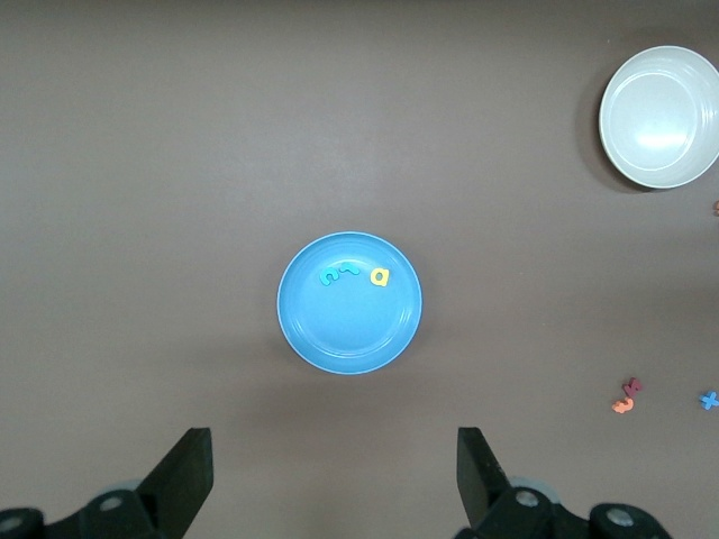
The breadth of the blue plate at x=351, y=292 is about 0.198 m.
